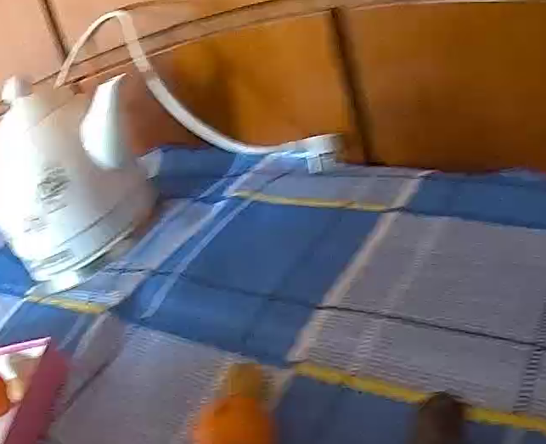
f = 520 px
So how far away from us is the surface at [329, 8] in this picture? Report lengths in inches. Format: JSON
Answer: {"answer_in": 16.7}
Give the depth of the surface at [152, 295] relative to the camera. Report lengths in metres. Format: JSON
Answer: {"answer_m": 0.391}
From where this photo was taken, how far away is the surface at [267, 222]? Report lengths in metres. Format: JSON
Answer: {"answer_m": 0.426}
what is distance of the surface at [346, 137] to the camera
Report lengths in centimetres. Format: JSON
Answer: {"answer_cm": 48.5}
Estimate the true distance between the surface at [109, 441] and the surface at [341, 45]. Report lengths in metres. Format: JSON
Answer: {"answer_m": 0.354}
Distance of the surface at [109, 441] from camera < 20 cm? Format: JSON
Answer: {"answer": false}
